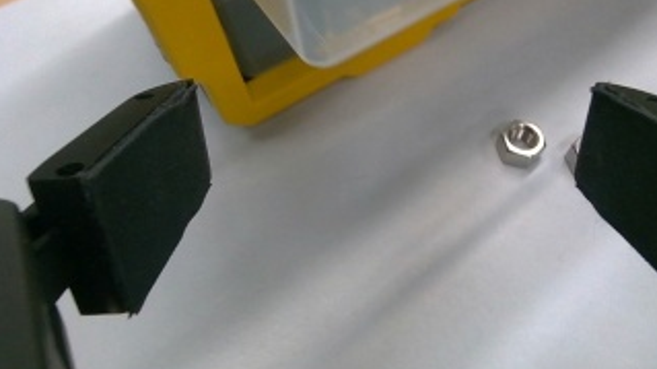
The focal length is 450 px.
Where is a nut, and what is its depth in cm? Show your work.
Pixel: (520, 139)
Edges: (497, 143), (544, 143)
Span in pixels = 544 - 497 = 47 px
Physical span: about 2.3 cm
Distance from the camera = focal length * physical span / span in pixels = 450 * 2.3 / 47 = 22.0 cm
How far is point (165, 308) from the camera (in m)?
0.197
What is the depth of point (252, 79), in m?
0.233
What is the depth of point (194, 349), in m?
0.188
